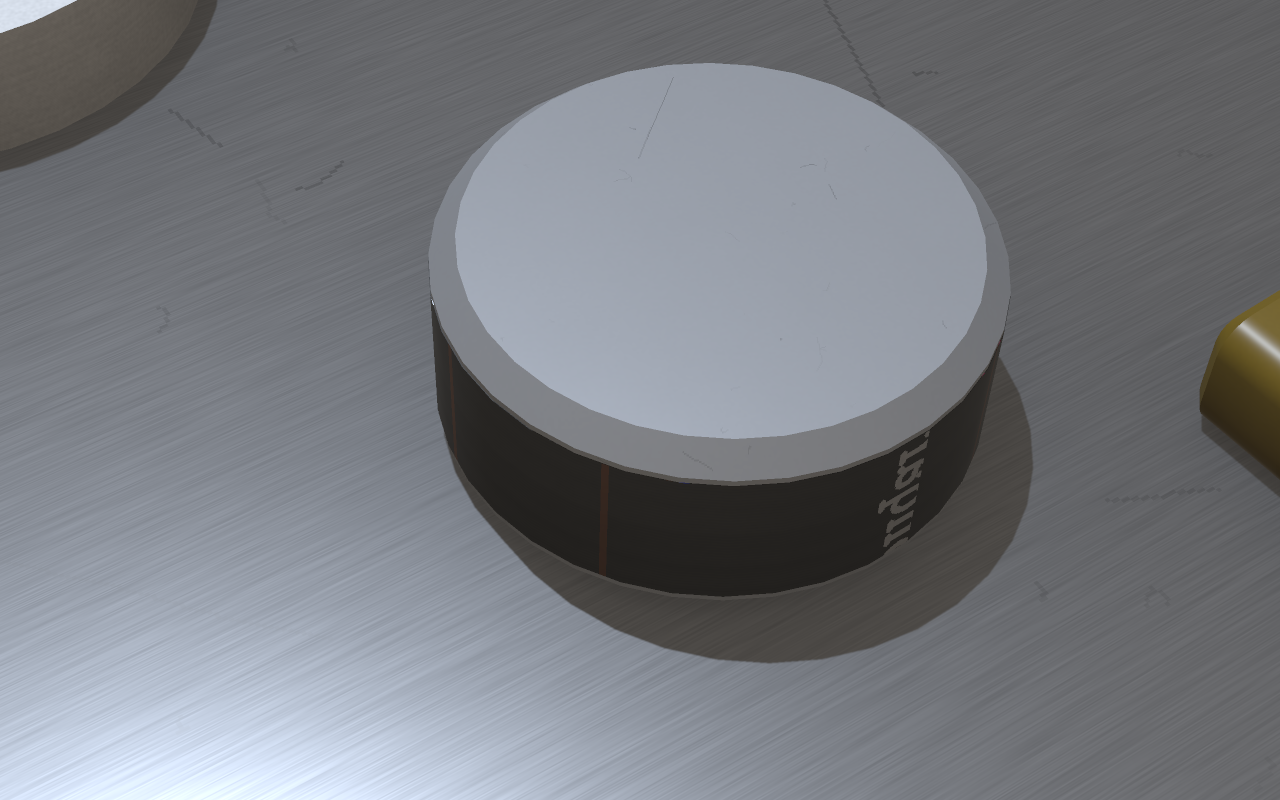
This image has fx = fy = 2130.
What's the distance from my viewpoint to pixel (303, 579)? about 310 millimeters
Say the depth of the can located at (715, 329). about 297 millimeters
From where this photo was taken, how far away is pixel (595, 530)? about 299 millimeters
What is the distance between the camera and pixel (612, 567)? about 303 millimeters
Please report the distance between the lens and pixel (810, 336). about 297 millimeters
